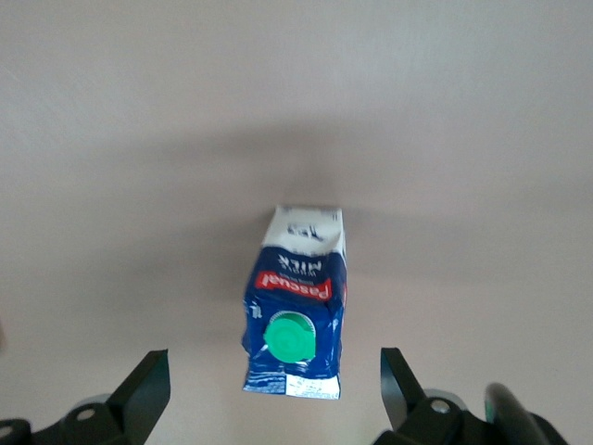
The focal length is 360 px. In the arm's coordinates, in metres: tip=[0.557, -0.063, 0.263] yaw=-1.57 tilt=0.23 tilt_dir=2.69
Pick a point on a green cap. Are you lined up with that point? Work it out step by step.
Green cap: at (289, 336)
Where the gripper would land: (309, 203)
Gap right in the picture ≈ -0.003 m
Gap up in the picture ≈ -0.043 m
Picture right, in the arm's axes = (cos(yaw), sin(yaw)) = (cos(-1.57), sin(-1.57)) = (0.001, -1.000)
Picture up, in the arm's axes = (-sin(yaw), cos(yaw)) = (1.000, 0.001)
Move = gap right × picture right + gap up × picture up = -0.003 × (0.001, -1.000) + (-0.043) × (1.000, 0.001) = (-0.043, 0.003) m
Goal = tip + move = (0.557, -0.063) + (-0.043, 0.003) = (0.514, -0.060) m
Length of the move = √((-0.043)² + 0.003²) = 0.043 m
Lined up (within 0.02 m)? 0.043 ≥ 0.02, so no
